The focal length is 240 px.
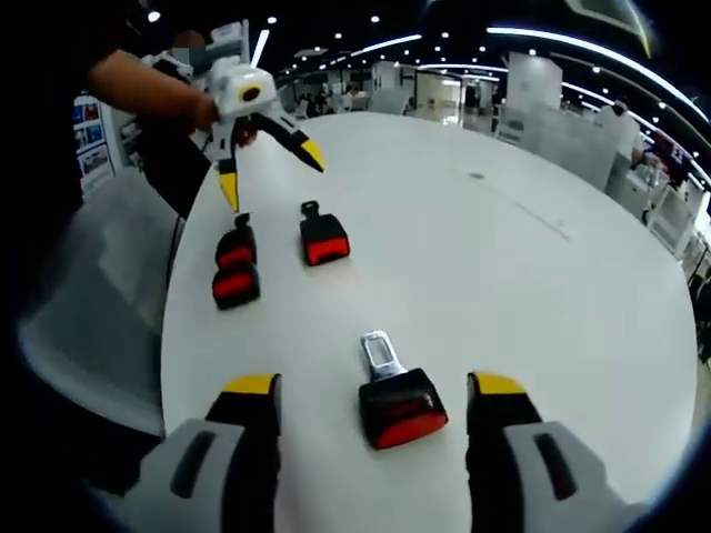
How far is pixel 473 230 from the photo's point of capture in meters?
0.294

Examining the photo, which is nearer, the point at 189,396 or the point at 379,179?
the point at 189,396

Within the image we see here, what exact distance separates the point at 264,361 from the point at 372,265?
0.147m

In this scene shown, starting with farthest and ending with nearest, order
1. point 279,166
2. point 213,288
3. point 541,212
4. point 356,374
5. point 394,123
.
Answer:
point 394,123 > point 279,166 > point 541,212 > point 213,288 > point 356,374

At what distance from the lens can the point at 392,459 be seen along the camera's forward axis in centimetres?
11.8

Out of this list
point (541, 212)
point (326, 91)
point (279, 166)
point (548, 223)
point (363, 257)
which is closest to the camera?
point (363, 257)

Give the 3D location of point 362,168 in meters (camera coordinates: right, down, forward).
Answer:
(-0.002, -0.227, 0.482)

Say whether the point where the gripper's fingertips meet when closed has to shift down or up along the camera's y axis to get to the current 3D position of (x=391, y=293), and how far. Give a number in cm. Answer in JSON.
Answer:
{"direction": "up", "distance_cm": 4.0}

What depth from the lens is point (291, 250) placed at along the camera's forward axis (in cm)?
28.1

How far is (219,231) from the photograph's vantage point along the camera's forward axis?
33.5cm

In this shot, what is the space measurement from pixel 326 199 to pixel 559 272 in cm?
37.4

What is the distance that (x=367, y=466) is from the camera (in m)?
0.115

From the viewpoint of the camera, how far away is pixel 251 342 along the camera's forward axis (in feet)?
0.620

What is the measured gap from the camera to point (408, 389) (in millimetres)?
129

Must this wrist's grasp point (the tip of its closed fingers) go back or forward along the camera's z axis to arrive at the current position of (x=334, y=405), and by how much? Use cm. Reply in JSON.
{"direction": "forward", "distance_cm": 2.4}

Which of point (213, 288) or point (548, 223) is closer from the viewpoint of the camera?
point (213, 288)

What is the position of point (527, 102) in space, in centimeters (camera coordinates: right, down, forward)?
(287.1, -296.3, 251.9)

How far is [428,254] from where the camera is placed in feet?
0.858

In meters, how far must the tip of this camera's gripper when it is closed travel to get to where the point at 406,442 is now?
0.060

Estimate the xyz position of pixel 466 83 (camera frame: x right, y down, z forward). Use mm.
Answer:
(2562, -4698, 4028)

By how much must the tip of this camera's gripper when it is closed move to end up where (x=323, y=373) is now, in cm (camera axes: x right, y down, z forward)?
(-3.5, 1.8, 4.3)

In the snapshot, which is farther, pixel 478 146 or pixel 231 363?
pixel 478 146

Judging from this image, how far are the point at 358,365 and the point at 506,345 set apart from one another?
0.130 metres

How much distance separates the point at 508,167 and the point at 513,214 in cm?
31.7

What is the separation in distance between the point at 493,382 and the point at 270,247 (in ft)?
0.934

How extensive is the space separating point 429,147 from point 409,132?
0.247 meters

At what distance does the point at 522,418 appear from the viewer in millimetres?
58
